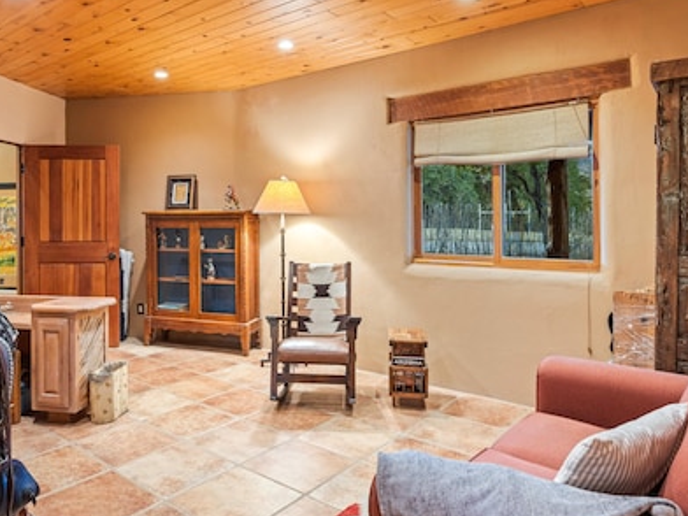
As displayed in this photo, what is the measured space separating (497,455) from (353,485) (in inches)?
34.6

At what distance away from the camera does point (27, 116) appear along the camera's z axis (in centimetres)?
465

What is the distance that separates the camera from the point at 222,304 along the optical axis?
16.0 ft

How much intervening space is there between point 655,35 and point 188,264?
4.04m

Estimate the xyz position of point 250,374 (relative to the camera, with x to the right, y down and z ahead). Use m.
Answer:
(-0.80, 0.97, 4.17)

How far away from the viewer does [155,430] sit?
2985 mm

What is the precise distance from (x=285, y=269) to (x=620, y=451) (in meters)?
3.75

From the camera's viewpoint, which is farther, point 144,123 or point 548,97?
point 144,123

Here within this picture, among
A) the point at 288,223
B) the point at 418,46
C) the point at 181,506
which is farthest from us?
the point at 288,223

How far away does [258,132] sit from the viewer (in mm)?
4922

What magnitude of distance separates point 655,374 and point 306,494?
1539 mm

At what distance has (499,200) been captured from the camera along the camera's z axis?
389 cm

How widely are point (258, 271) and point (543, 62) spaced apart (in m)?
2.98

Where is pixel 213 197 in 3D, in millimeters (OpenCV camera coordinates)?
(-1383, -636, 5165)

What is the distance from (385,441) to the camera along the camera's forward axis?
117 inches

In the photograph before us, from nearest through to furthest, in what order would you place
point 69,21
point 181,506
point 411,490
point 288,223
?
point 411,490
point 181,506
point 69,21
point 288,223

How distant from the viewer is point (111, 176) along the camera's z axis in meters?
4.83

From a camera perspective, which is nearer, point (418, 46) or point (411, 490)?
point (411, 490)

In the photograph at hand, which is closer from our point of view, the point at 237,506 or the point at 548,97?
the point at 237,506

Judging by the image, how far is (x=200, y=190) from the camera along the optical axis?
519 cm

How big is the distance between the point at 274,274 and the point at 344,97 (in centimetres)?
178

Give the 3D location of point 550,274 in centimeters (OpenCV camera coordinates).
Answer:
(137, 11, 360)

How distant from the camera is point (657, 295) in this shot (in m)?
2.40
